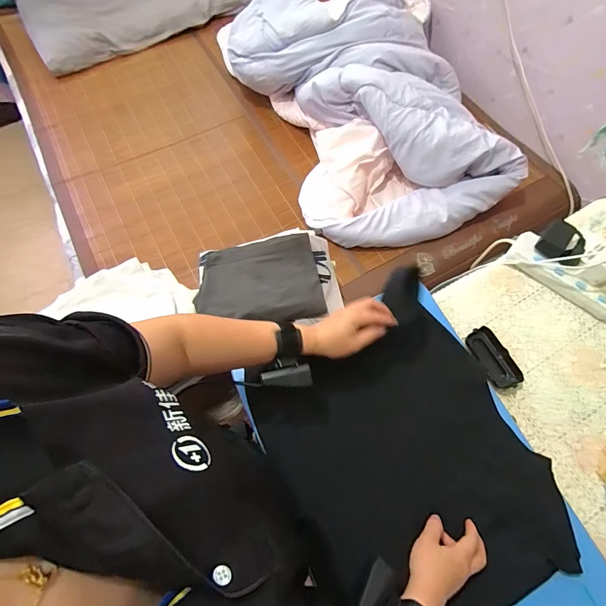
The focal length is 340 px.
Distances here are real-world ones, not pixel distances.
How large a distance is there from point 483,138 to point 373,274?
48.3 centimetres

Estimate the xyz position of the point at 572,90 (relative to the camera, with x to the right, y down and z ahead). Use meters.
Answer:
(0.807, -0.636, 1.016)

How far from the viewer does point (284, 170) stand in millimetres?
1240

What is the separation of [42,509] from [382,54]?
1.294 metres

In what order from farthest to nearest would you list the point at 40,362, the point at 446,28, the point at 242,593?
the point at 446,28, the point at 40,362, the point at 242,593

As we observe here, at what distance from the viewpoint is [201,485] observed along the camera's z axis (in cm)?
20.9

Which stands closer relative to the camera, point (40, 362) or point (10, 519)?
point (10, 519)

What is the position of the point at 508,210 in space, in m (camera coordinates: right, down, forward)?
(0.669, -0.303, 1.108)

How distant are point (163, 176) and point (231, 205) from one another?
28.0 centimetres

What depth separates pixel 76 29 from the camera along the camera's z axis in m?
1.462

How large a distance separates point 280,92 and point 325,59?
0.241 m

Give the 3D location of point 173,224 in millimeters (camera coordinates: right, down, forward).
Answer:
(-443, -268, 1158)

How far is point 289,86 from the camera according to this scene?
120.8 centimetres

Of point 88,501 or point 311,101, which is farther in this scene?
point 311,101

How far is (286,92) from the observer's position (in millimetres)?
1259

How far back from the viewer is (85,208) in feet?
3.802

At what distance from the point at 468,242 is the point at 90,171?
135.5cm

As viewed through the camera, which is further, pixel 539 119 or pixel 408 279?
pixel 539 119

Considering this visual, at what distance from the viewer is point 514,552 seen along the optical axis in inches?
19.36

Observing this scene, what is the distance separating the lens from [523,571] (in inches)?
19.10

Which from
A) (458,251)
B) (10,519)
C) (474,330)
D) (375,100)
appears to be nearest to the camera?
(10,519)

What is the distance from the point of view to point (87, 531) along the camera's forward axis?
0.156m

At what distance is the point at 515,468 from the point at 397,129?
891 millimetres
